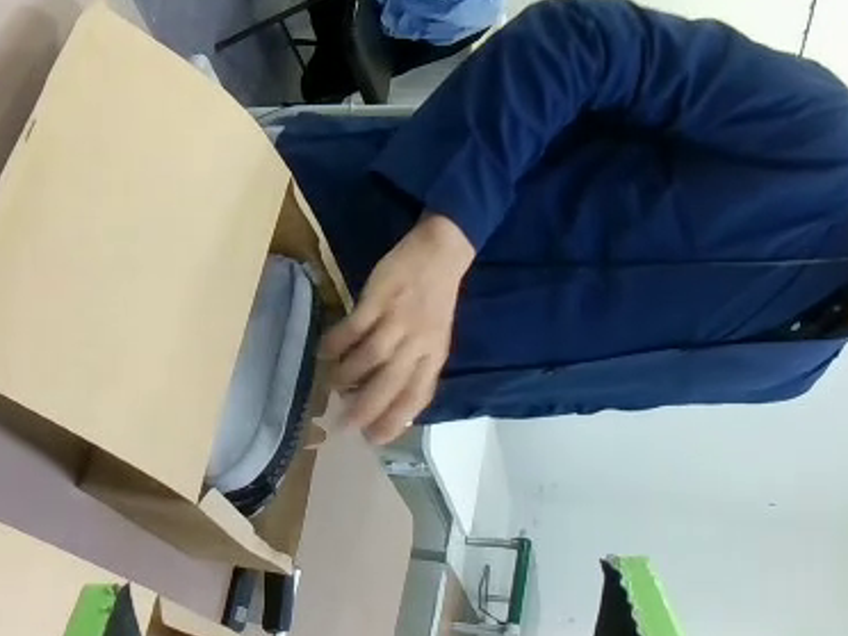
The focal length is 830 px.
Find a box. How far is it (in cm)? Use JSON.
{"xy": [142, 204], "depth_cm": 43.2}
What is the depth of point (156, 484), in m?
0.468
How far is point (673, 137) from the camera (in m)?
0.676
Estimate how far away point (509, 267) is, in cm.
75.2
